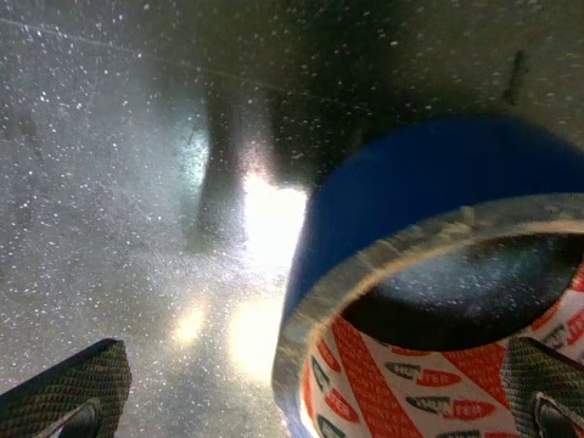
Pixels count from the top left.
finger-to-tape roll gap	5.8cm
